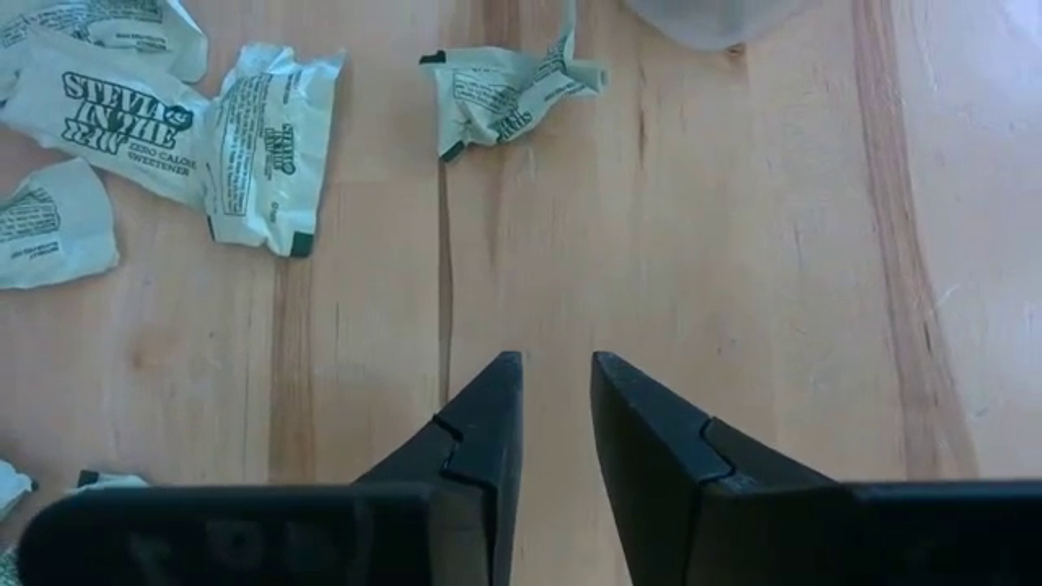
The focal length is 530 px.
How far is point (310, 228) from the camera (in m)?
0.137
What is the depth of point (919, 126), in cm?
14.8
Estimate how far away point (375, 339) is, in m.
0.137
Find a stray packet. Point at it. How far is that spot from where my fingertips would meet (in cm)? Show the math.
Where the fingertips would meet: pixel (568, 382), depth: about 10.9 cm
Stray packet: pixel (500, 87), depth: about 13.8 cm
Forward = object depth - fingertip depth = 13.8 - 10.9 = 2.9 cm
Right of the fingertips: about -1.5 cm
Down from the fingertips: about -7.2 cm
Total distance = sqrt(forward^2 + right^2 + down^2) = sqrt(2.9^2 + (-1.5)^2 + (-7.2)^2) = 7.9 cm
